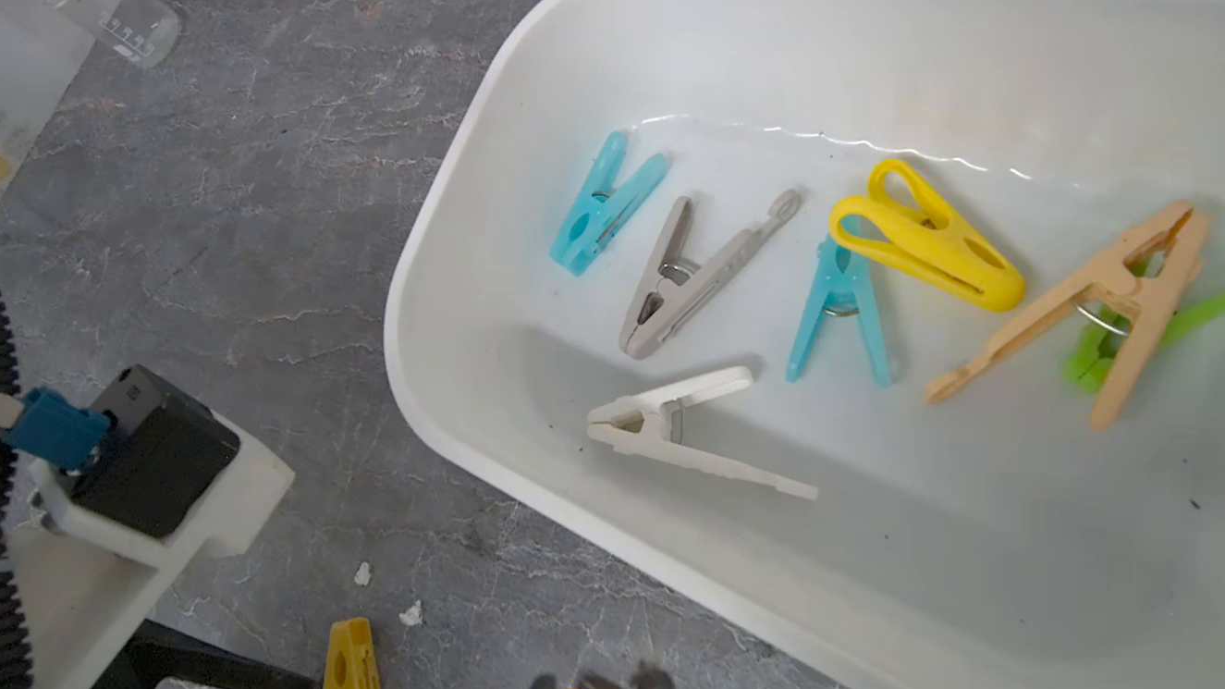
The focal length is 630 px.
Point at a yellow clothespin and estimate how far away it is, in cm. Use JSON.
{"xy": [935, 247], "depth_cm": 18.4}
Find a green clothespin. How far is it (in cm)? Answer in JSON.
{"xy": [1095, 350], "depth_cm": 17.3}
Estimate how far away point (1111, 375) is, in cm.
16.2
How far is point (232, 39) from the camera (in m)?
0.41
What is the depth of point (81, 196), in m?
0.43
